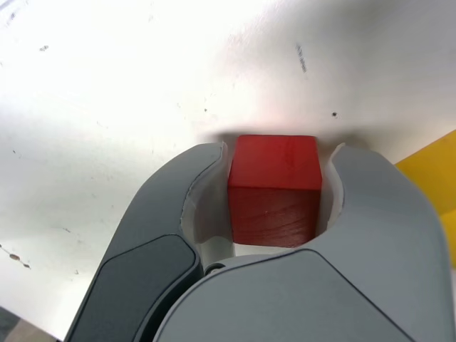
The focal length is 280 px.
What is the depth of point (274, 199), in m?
0.117
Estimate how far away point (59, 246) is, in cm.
25.8
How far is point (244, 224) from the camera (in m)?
0.128
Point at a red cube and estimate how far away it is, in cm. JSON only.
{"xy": [274, 181], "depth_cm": 11.7}
